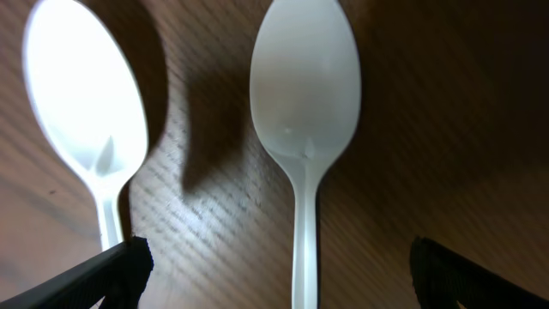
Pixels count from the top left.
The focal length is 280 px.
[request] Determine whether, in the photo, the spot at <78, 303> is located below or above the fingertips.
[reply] The spot at <78, 303> appears below the fingertips in the photo.
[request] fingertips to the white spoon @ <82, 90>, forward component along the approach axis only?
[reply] About 0.9 in, forward only.
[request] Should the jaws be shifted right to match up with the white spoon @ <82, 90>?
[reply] No
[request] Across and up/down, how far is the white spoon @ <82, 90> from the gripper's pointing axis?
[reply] You'd move 2.6 in to the left and 2.0 in up.
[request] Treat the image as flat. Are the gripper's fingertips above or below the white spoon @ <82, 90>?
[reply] The gripper's fingertips appear below the white spoon @ <82, 90> in the image.
